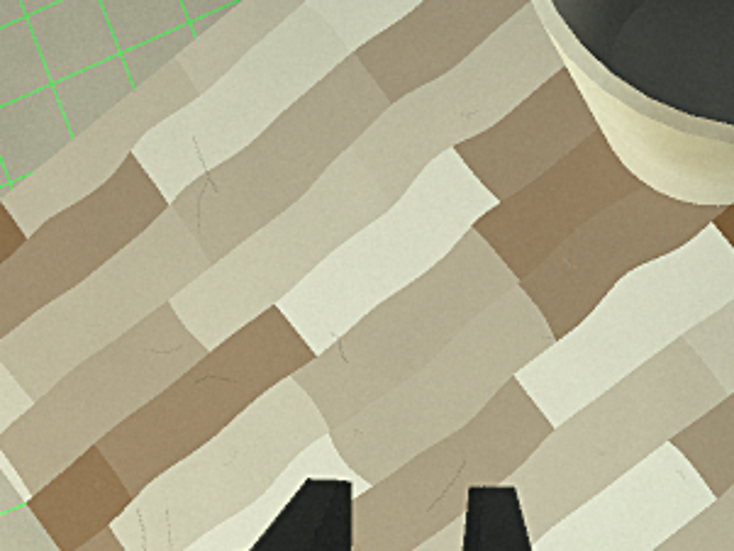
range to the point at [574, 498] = 29.2 cm
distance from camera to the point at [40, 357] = 32.6 cm
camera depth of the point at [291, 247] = 31.6 cm
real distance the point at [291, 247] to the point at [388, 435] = 5.5 cm
